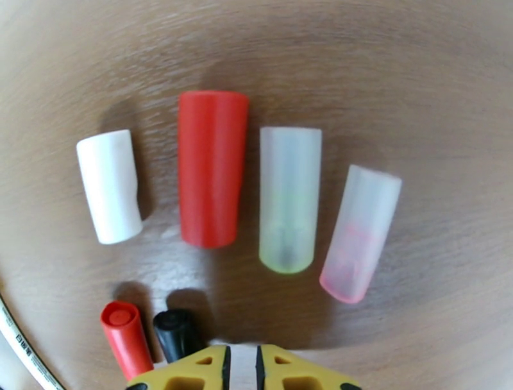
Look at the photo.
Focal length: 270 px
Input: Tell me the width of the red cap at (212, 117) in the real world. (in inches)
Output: 0.6
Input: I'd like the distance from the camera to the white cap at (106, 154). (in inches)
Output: 2.6
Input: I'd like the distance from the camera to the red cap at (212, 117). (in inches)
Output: 2.4
